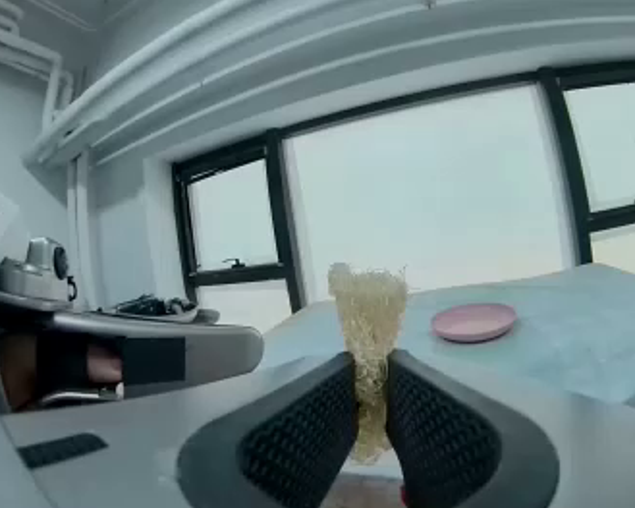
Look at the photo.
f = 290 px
How far back from the lens is point 583,130? Answer in centimetres. Format: JSON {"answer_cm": 108.8}
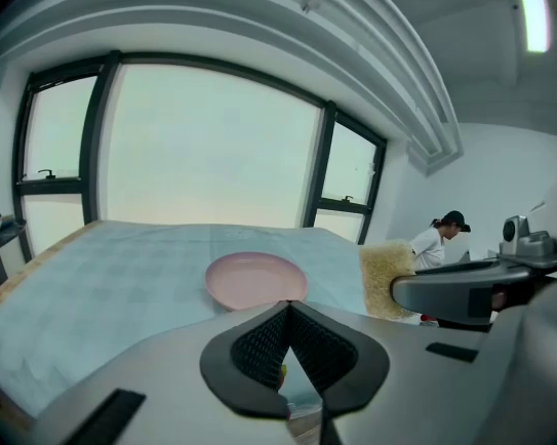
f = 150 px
How far back from the lens is point 382,249? Answer in centimetres. Format: JSON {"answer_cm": 11.6}
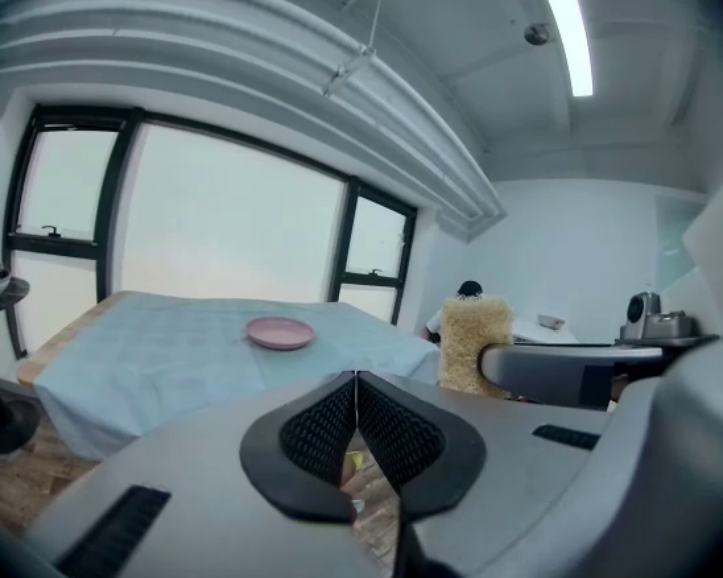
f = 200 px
How far back from the lens is point 199,190? Answer in centimetres. Format: JSON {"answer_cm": 97.3}
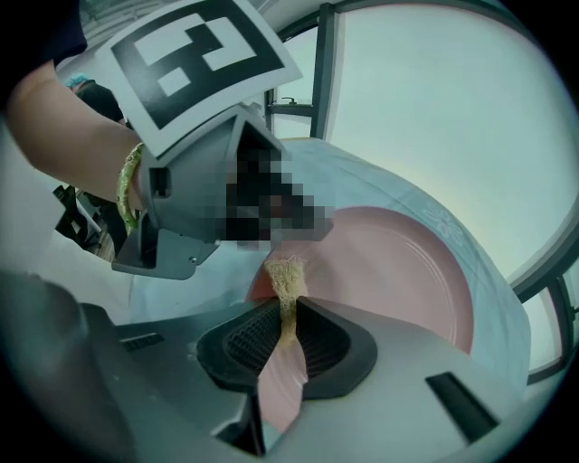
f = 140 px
How far back from the lens is point 171,294? Answer in centimetres. Format: JSON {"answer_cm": 13.6}
